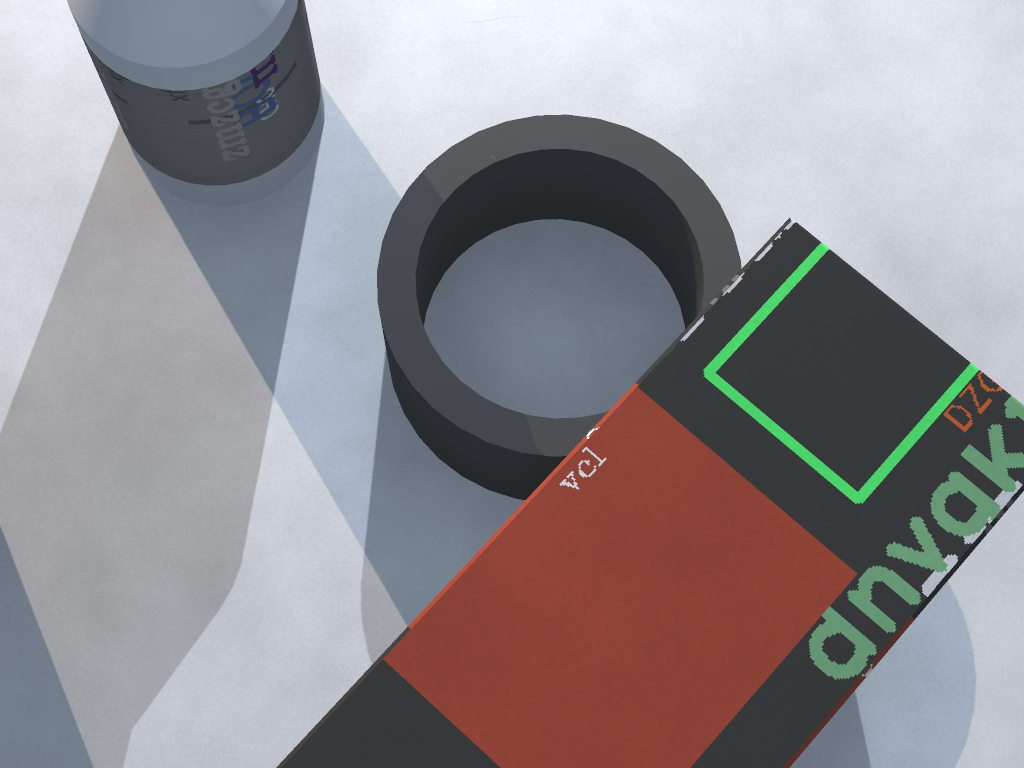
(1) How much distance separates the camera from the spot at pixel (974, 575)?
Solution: around 51 cm
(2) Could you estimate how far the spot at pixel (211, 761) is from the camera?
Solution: around 49 cm
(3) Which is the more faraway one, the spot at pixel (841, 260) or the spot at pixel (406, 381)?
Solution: the spot at pixel (406, 381)
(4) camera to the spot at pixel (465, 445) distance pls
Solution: around 48 cm
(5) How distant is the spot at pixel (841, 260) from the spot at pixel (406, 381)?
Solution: around 18 cm
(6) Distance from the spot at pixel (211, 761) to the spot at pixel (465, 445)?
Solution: around 11 cm
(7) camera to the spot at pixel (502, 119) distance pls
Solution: around 55 cm
